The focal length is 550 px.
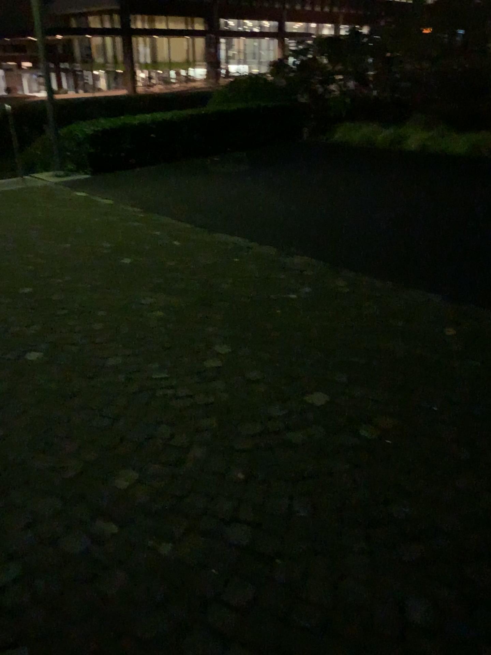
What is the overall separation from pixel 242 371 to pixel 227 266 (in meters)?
1.58

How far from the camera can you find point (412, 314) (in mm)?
3277

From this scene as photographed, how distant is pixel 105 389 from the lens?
2580mm

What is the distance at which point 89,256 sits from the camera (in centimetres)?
445

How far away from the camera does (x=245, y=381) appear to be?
262 centimetres

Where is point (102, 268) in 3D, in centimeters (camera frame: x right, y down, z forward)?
(-108, -39, 415)

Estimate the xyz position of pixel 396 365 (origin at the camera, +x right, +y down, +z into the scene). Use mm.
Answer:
(759, 227, 2725)

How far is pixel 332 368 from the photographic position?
2715mm

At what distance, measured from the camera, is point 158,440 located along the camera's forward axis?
2.23 m

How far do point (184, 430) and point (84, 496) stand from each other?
0.50m

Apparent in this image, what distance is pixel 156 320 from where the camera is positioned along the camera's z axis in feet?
10.7

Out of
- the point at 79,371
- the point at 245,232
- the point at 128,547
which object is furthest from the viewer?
the point at 245,232

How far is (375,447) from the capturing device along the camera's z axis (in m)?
2.15

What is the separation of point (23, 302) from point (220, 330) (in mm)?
1411

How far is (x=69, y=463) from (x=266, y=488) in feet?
2.53

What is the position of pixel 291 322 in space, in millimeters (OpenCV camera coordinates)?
(277, 12, 3209)

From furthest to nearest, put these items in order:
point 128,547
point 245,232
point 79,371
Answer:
1. point 245,232
2. point 79,371
3. point 128,547

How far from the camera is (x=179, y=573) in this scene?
5.42 feet

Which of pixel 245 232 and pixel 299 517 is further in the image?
pixel 245 232

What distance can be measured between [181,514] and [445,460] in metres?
1.00

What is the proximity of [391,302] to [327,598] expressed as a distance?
2.22 meters
